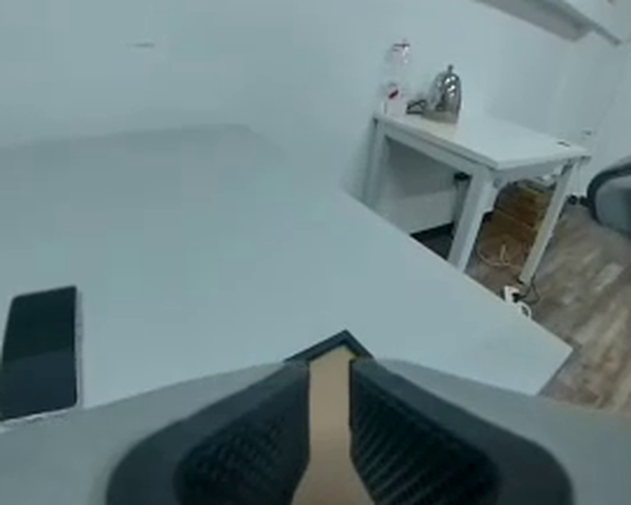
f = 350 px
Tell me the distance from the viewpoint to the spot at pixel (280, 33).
About 36.6 inches.

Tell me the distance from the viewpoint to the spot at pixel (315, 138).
About 47.3 inches.

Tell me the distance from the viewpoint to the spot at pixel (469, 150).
About 38.0 inches.

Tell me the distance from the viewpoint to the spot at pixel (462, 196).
About 75.5 inches.

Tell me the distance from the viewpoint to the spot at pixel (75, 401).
About 9.9 inches.

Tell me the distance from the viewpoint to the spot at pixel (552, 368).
About 12.7 inches.

